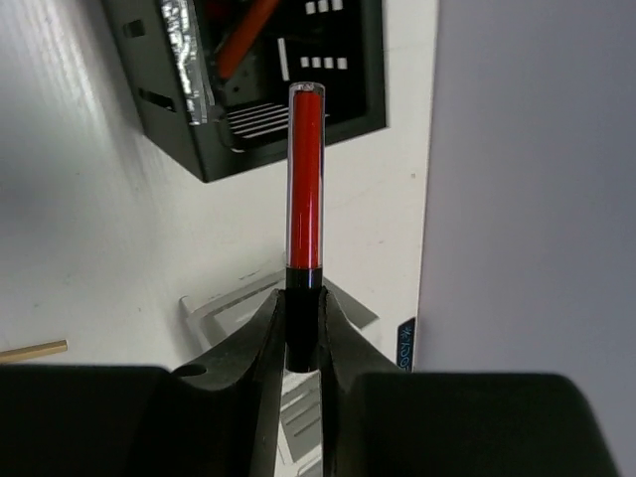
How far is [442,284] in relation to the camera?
48.9 cm

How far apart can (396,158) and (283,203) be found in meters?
0.137

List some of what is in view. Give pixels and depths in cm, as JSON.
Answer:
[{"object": "red pencil", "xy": [304, 170], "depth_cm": 13.9}]

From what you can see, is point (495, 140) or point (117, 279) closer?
point (117, 279)

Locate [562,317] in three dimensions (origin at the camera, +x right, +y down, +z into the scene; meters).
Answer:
(0.232, 0.069, 0.365)

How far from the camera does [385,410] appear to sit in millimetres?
31

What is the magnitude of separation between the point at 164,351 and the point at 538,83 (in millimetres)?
391

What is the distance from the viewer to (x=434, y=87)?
400 mm

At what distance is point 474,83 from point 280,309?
33.8 cm

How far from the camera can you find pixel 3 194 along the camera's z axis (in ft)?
0.775

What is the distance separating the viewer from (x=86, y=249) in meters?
0.276

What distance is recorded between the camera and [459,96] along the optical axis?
0.379 meters

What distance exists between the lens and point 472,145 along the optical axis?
386mm

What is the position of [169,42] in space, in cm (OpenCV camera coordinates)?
(-5.5, -7.5, 14.2)

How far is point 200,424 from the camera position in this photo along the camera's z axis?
0.164ft

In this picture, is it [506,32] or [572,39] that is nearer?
[572,39]

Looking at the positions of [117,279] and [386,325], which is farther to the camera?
[386,325]

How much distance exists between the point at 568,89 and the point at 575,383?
0.899 ft
